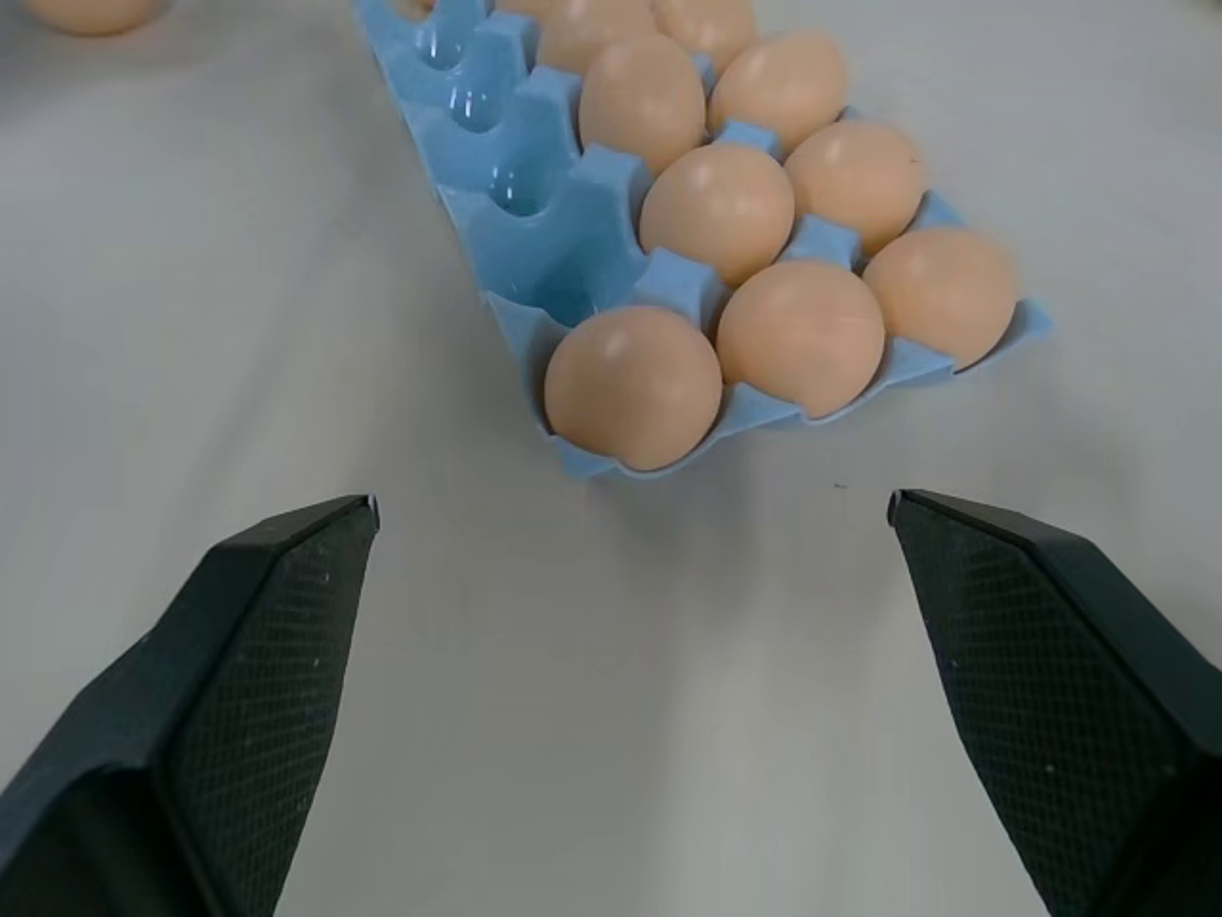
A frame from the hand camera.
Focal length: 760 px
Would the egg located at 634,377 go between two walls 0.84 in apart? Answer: Nope
